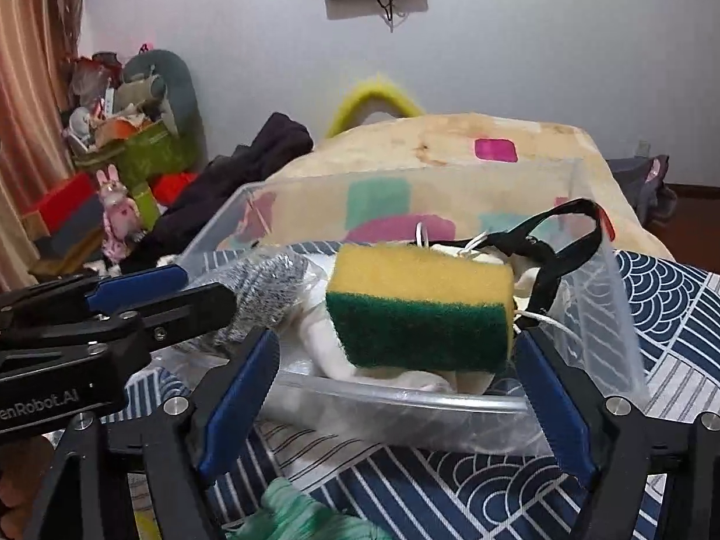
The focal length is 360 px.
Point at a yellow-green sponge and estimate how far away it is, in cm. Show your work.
Position in the image: (415, 308)
Opposite edges: (326, 303), (513, 313)
Apparent size = √((513 − 326)² + (313 − 303)²) = 187 px
Physical size ≈ 6.6 cm
Depth = focal length × physical size ÷ apparent size = 360 × 6.6 ÷ 187 = 12.7 cm
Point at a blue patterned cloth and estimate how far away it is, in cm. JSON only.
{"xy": [487, 519], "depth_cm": 12.9}
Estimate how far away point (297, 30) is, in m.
1.31
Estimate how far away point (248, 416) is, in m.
0.08
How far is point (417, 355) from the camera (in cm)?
13.0
